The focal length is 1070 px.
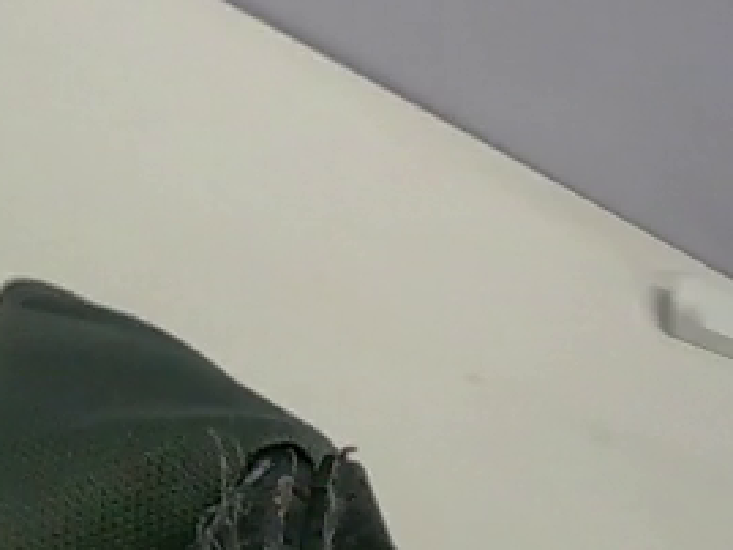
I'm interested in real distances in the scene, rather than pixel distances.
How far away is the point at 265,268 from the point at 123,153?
79mm

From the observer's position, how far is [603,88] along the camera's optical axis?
55.8cm

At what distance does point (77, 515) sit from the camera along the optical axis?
0.151 meters

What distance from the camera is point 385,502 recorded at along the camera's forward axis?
46.3 centimetres

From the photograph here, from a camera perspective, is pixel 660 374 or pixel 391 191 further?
pixel 660 374

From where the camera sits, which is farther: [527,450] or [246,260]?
[527,450]

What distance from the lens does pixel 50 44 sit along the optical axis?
473 millimetres

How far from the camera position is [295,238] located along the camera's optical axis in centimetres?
50.0

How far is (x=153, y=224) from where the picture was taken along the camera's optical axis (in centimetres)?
46.1

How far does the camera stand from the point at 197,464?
0.485 feet

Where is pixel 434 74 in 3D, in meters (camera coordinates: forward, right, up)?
(0.565, 0.035, 0.103)

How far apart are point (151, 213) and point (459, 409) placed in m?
0.170

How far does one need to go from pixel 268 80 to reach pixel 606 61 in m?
0.169

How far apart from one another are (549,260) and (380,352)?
0.446 feet

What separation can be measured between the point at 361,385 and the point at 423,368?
0.125 ft

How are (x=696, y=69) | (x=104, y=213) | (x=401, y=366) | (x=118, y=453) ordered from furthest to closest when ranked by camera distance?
1. (x=696, y=69)
2. (x=401, y=366)
3. (x=104, y=213)
4. (x=118, y=453)

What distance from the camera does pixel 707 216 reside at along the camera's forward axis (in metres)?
0.627

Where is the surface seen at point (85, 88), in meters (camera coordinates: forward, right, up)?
(0.473, -0.123, 0.081)

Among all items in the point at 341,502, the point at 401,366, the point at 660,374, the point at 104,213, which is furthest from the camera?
the point at 660,374

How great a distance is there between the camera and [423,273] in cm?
53.3

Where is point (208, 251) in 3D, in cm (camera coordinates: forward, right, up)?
(47.0, -6.9, 1.0)

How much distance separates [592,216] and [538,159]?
4.9 cm

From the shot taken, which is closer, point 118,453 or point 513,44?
point 118,453
